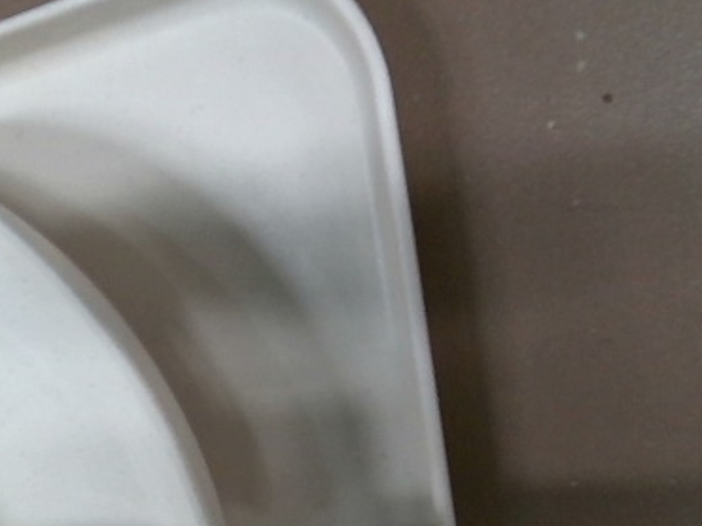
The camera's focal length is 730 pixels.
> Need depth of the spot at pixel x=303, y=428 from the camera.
roughly 0.164 m
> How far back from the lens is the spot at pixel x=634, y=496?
roughly 0.146 m
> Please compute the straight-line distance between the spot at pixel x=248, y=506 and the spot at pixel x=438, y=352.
roughly 0.061 m
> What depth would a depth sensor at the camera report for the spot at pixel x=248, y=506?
roughly 0.171 m
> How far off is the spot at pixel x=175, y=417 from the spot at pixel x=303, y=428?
roughly 0.030 m
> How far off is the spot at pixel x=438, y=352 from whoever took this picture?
roughly 0.155 m
